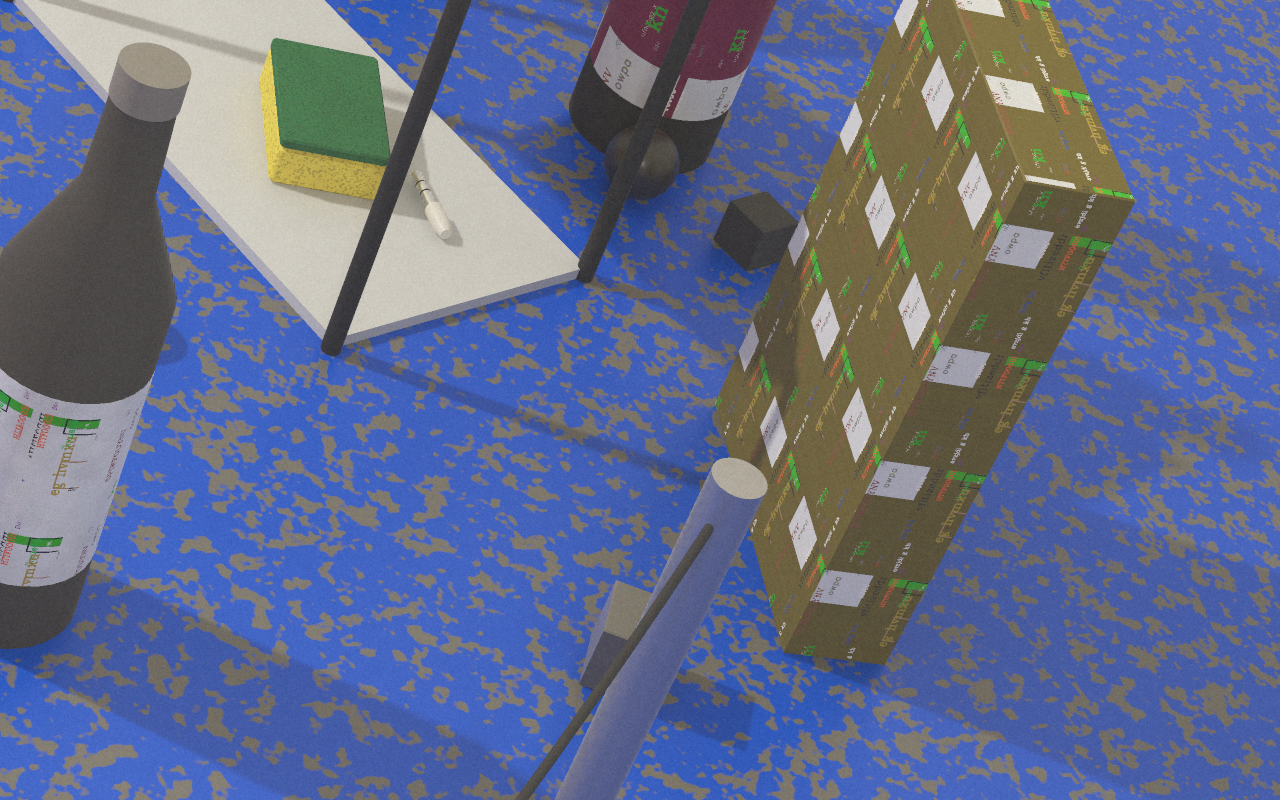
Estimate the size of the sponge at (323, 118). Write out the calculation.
Actual size ≈ 6.9 cm
Edge pixels: (262, 107), (386, 130)
Size in the image = √((386 − 262)² + (130 − 107)²) = 126 px
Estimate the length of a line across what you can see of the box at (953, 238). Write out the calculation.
Actual size ≈ 33.1 cm
Edge pixels: (775, 622), (1056, 19)
Size in the image = √((1056 − 775)² + (622 − 19)²) = 665 px
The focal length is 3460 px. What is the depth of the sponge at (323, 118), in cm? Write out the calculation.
Depth = focal length × actual size / size in the image = 3460 × 6.9 / 126 = 189.5 cm
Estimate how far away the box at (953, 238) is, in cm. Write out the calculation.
Depth = focal length × actual size / size in the image = 3460 × 33.1 / 665 = 172.2 cm
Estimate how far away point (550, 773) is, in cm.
160.0
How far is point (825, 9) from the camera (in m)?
2.198
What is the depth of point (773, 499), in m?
1.756
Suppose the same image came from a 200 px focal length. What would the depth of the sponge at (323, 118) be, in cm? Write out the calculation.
Depth = focal length × actual size / size in the image = 200 × 6.9 / 126 = 11.0 cm
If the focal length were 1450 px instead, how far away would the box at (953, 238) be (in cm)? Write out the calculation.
Depth = focal length × actual size / size in the image = 1450 × 33.1 / 665 = 72.2 cm
